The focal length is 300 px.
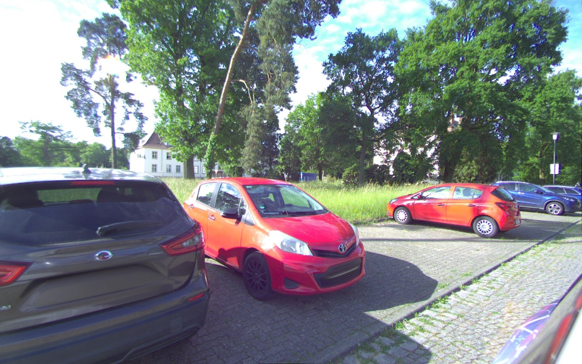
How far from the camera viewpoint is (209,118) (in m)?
27.6

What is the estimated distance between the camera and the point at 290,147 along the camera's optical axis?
183 feet

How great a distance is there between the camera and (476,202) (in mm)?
8784

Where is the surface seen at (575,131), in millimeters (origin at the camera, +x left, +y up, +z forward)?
(-51748, 8080, 53959)

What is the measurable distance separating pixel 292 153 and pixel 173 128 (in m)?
29.8

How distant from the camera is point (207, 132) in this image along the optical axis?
102 feet

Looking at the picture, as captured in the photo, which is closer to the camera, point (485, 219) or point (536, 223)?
point (485, 219)

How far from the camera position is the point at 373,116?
112 ft

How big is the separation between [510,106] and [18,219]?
39584mm

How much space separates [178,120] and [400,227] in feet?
78.3

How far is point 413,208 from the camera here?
1014 cm

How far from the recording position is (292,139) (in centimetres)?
5378

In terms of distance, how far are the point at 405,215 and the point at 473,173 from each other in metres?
49.5

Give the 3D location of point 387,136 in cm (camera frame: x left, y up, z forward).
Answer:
(-982, 393, 2931)

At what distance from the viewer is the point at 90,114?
3957cm

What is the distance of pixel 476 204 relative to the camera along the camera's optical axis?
28.7 ft

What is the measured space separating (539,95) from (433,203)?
32.4m

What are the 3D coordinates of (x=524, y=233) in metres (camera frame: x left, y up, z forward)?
(-7.29, -1.63, 9.23)

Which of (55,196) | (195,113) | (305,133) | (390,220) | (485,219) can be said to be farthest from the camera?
(305,133)

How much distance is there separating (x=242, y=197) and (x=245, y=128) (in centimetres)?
2342

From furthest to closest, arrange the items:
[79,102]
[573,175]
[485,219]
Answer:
[573,175], [79,102], [485,219]

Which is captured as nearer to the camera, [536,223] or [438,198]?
[438,198]

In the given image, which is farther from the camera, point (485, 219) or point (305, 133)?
point (305, 133)
